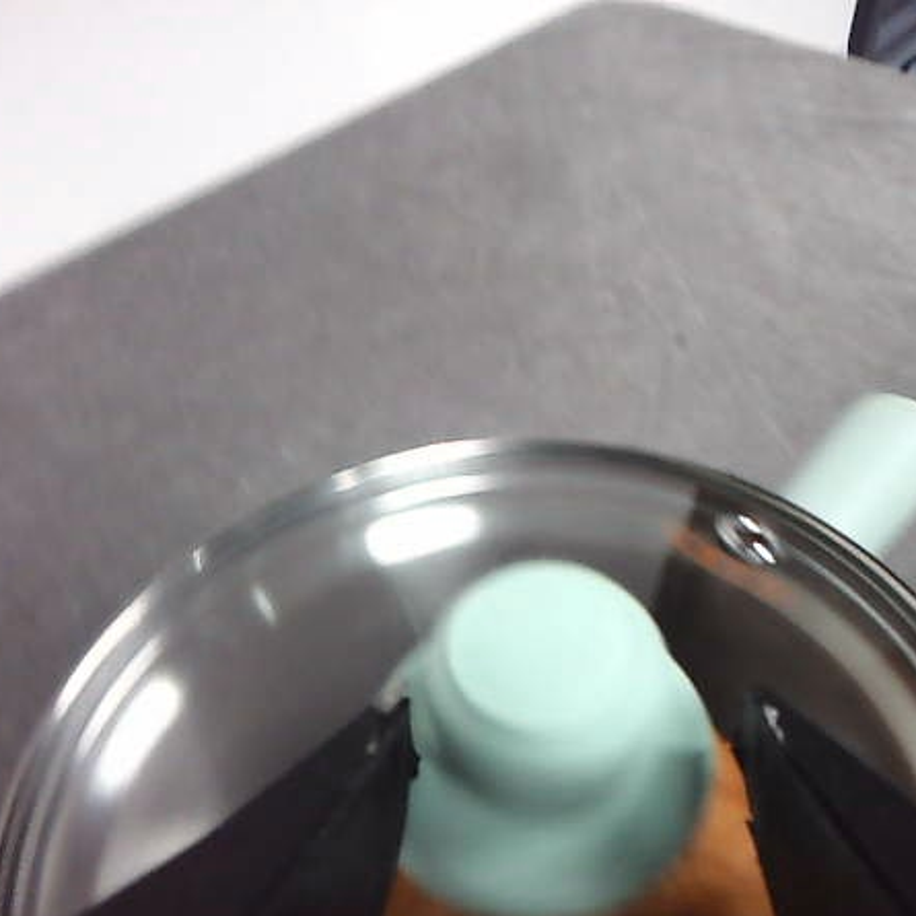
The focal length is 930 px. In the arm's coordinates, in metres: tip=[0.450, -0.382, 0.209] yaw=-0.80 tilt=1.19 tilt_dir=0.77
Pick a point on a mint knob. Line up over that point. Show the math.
Mint knob: at (558, 729)
Spot straight below the gripper: (577, 684)
Gap right in the image ≈ -0.002 m
Gap up in the image ≈ -0.018 m
Image right, in the arm's axes = (cos(yaw), sin(yaw)) = (cos(-0.80), sin(-0.80)) = (0.697, -0.717)
Image up, in the arm's axes = (-sin(yaw), cos(yaw)) = (0.717, 0.697)
Move = gap right * image right + gap up * image up = -0.002 * (0.697, -0.717) + (-0.018) * (0.717, 0.697) = (-0.014, -0.011) m
Goal = tip + move = (0.450, -0.382) + (-0.014, -0.011) = (0.436, -0.393) m
Length of the move = sqrt((-0.014)^2 + (-0.011)^2) = 0.018 m
Lined up before the move (within 0.02 m)? 0.018 < 0.02, so yes
